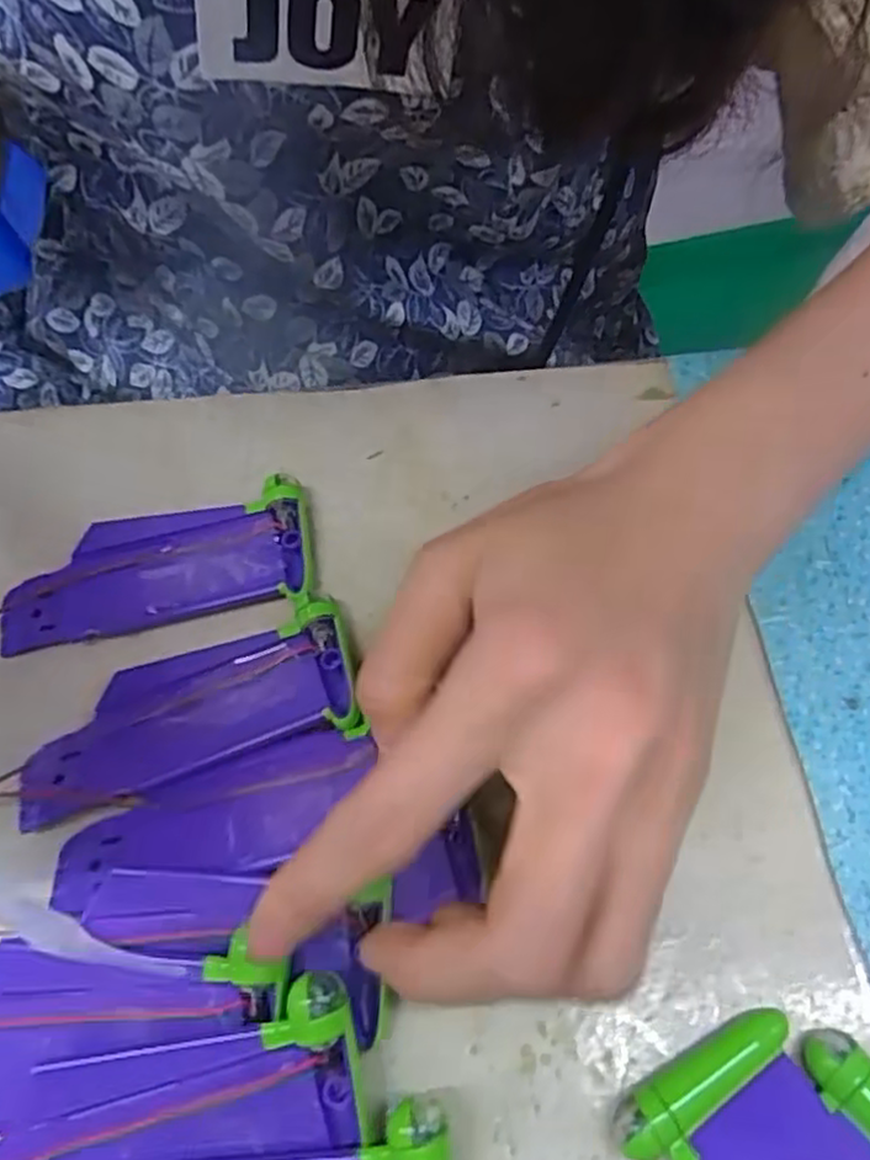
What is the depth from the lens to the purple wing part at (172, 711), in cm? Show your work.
Opposite edges: (20, 774), (354, 664)
Actual size across the view ~ 9.6 cm
Size in the image = sqrt((354 - 20)**2 + (774 - 664)**2) = 352 px
Focal length ~ 790 px
Distance from the camera = focal length * actual size / size in the image = 790 * 9.6 / 352 = 21.5 cm
